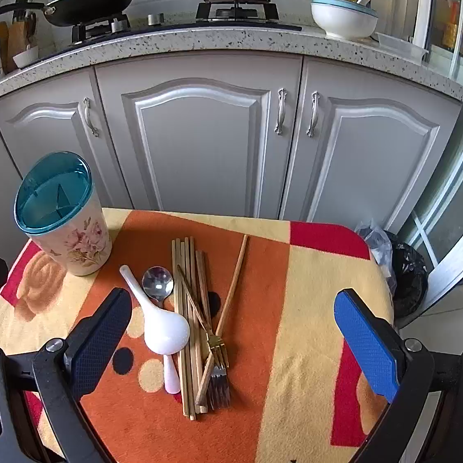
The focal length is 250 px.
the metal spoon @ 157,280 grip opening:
42mm
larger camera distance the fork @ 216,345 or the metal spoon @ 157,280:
the metal spoon
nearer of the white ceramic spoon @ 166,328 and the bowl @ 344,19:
the white ceramic spoon
